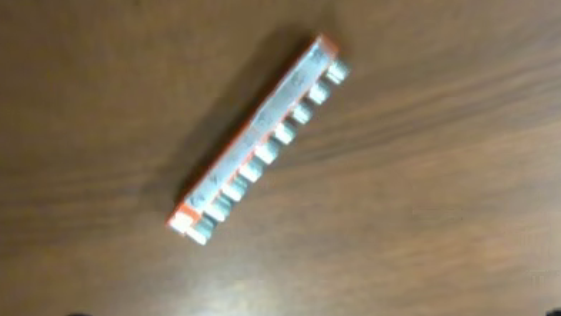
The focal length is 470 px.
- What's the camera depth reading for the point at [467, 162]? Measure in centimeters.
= 22.5
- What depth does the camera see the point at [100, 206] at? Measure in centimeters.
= 26.1
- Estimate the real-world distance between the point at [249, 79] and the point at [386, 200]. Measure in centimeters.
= 9.2
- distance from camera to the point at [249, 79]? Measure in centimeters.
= 22.7
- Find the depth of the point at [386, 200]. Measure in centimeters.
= 23.7
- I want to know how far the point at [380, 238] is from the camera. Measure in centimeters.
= 24.4
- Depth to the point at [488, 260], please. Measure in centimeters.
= 24.0
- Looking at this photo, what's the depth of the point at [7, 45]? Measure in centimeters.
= 23.9
